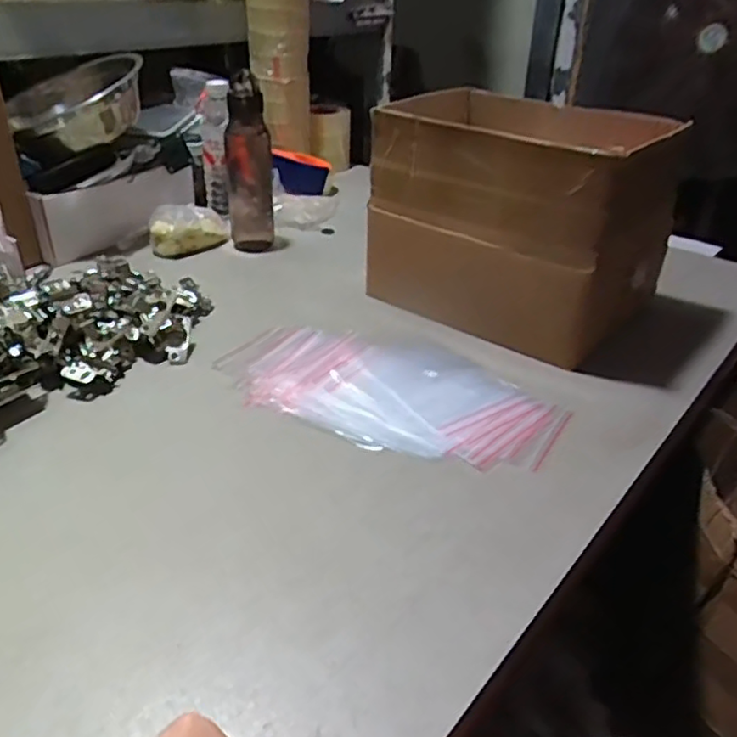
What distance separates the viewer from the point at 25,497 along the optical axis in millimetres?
571

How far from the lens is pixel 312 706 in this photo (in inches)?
16.19

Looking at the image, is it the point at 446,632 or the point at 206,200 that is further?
the point at 206,200

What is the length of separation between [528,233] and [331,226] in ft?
1.481

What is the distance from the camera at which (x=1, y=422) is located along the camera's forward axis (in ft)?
2.068

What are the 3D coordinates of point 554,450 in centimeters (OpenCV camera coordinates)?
(17.8, 7.9, 62.9)

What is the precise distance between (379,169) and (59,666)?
63.6 cm

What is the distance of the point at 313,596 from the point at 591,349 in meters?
0.458

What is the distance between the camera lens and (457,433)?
2.094 feet

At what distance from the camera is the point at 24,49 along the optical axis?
103.7 cm

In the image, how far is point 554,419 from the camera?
0.677m

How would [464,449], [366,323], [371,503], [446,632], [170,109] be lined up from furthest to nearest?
[170,109] → [366,323] → [464,449] → [371,503] → [446,632]

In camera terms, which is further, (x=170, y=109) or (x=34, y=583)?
(x=170, y=109)

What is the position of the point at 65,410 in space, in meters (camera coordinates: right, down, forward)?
(-0.306, 0.042, 0.663)

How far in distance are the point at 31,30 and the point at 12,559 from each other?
2.953 ft

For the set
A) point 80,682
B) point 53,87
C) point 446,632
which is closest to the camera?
point 80,682

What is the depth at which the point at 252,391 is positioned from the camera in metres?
0.689

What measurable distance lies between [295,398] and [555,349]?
12.87 inches

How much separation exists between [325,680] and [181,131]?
3.093ft

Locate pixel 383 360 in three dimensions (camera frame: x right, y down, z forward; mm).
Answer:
(17, -9, 743)

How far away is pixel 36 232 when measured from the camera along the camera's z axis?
0.926 metres

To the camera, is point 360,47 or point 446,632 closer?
point 446,632

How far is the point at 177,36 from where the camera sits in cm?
118.9
